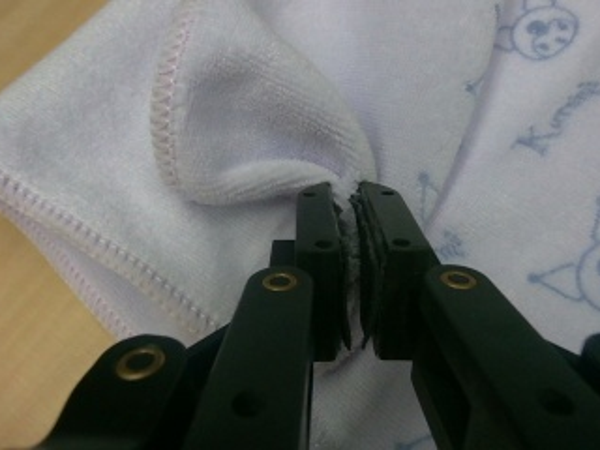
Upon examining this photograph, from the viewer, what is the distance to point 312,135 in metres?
0.12

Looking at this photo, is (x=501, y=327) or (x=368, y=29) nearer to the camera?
(x=501, y=327)

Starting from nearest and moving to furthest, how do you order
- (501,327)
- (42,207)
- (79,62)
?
(501,327), (42,207), (79,62)

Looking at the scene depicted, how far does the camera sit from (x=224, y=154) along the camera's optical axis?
123 mm

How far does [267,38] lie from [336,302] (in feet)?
0.28

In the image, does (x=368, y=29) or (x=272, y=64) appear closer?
(x=272, y=64)

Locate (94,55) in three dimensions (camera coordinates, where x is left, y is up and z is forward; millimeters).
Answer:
(65, 54, 132)

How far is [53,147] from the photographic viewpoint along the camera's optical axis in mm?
120

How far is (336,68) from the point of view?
0.477ft

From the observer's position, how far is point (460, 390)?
0.07 meters

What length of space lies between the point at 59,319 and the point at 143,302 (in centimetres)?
4.0

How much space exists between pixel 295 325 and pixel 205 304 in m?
0.05

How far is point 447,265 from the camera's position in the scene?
0.261ft

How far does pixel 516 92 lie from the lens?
0.427 feet

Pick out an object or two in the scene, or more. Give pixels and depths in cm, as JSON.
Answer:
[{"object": "cloth", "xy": [239, 120], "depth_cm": 12.5}]

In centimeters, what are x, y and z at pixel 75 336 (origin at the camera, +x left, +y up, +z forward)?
(6.8, -3.4, 12.6)

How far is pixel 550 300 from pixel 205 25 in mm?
123

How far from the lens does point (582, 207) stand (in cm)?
11.2
